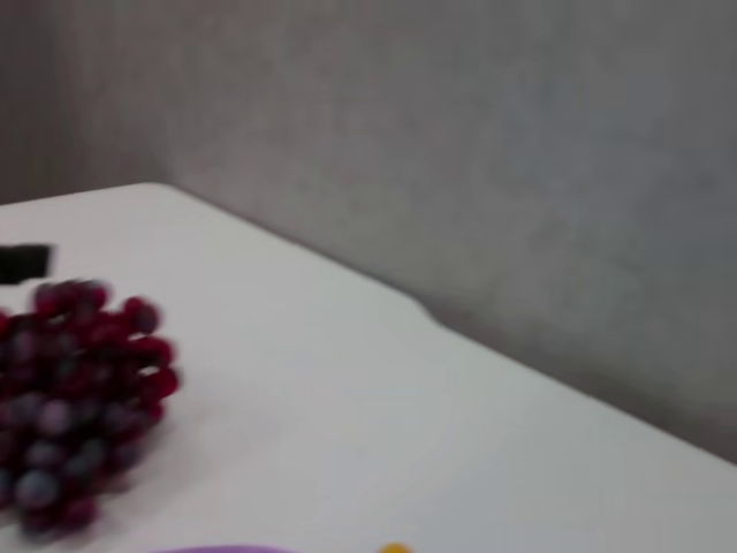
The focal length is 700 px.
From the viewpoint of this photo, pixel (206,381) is 0.487 m away.
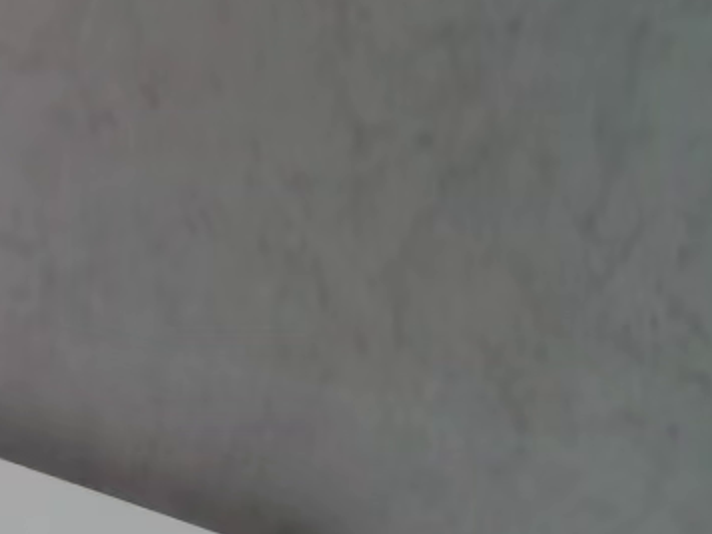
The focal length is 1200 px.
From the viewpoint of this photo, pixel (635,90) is 0.509 m away.
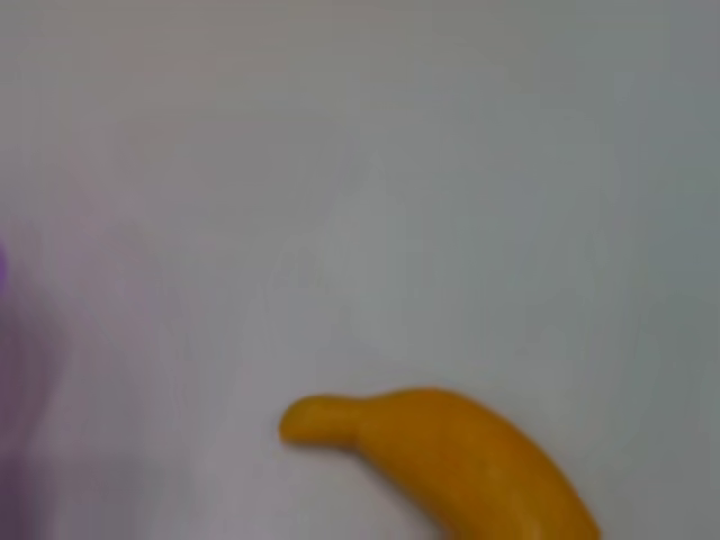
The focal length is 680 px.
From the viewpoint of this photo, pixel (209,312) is 0.254 m away.
